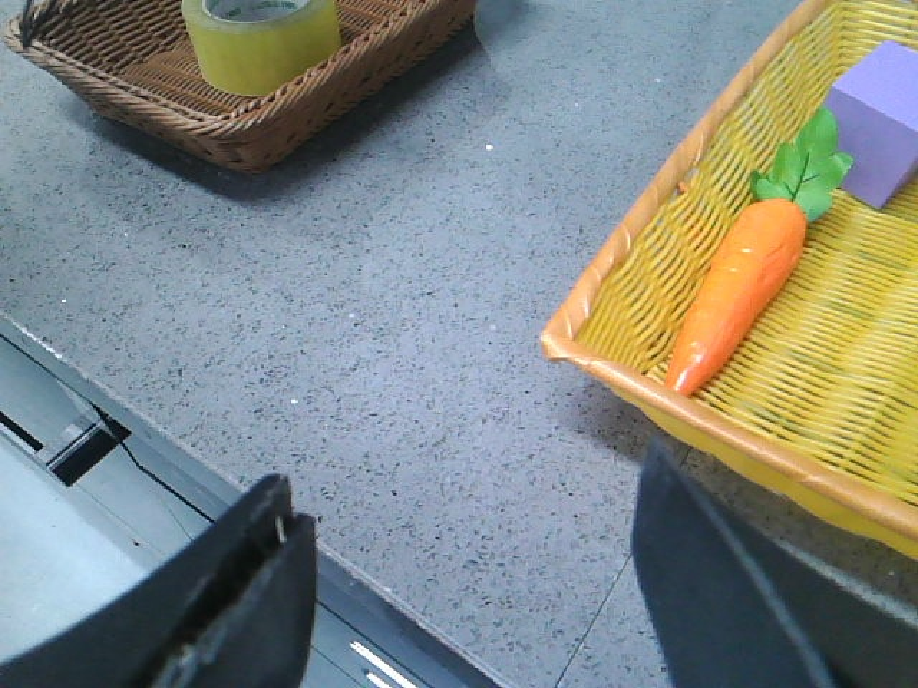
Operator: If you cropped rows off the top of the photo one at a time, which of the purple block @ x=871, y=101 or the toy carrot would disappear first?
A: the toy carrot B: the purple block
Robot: B
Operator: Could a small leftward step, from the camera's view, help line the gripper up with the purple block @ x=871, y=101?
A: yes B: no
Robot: B
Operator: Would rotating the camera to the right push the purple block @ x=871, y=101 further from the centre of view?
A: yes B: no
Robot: B
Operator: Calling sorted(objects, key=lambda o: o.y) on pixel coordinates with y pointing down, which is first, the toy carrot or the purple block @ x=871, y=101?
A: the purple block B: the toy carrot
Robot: A
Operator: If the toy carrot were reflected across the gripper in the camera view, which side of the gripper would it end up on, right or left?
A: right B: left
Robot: B
